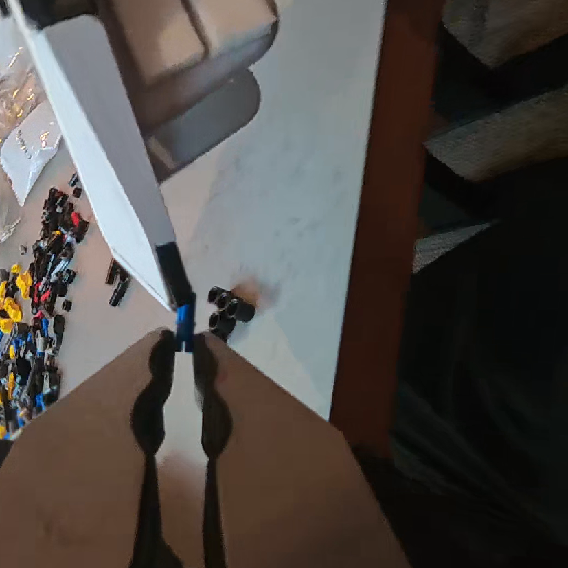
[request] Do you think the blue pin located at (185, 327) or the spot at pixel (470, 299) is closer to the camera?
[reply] The blue pin located at (185, 327) sits closer.
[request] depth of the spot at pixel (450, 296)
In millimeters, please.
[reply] 304 mm, roughly.
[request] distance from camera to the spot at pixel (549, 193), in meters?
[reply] Around 0.276 m.
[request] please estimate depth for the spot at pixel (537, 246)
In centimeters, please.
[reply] 26.4 cm or so.
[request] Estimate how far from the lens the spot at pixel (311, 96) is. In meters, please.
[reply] Close to 0.232 m.
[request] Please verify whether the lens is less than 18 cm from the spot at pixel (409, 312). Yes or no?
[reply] no
